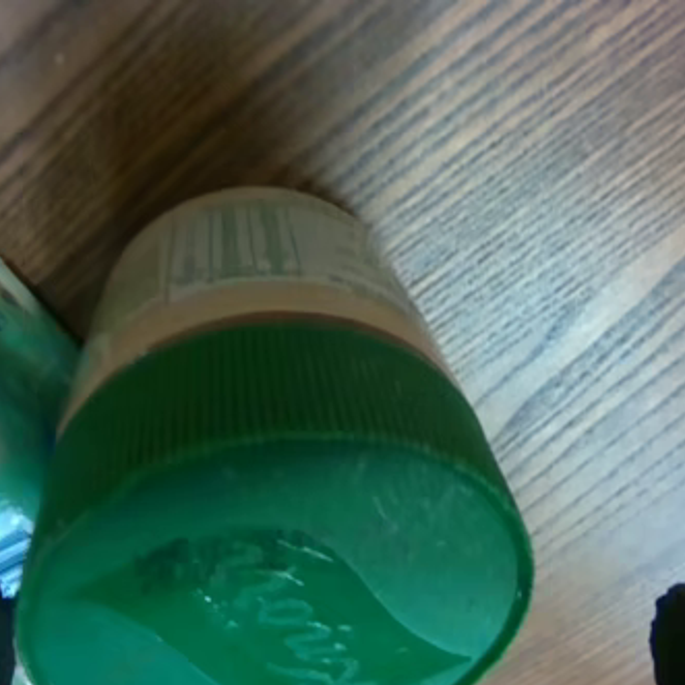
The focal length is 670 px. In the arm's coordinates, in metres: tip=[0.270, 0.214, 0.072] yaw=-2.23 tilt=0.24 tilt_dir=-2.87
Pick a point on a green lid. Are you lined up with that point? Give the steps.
Green lid: pixel (278, 580)
Spot straight below the gripper: (346, 615)
Gap right in the image: about -0.009 m
Gap up in the image: about 0.015 m
Image right, in the arm's axes = (cos(yaw), sin(yaw)) = (cos(-2.23), sin(-2.23)) = (-0.612, -0.790)
Image up, in the arm's axes = (-sin(yaw), cos(yaw)) = (0.790, -0.612)
Move = gap right * image right + gap up * image up = -0.009 * (-0.612, -0.790) + 0.015 * (0.790, -0.612) = (0.017, -0.002) m
New position = tip + move = (0.270, 0.214) + (0.017, -0.002) = (0.287, 0.212) m
Distance to move = sqrt(0.017^2 + (-0.002)^2) = 0.017 m
Lined up (within 0.02 m)? 0.017 < 0.02, so yes
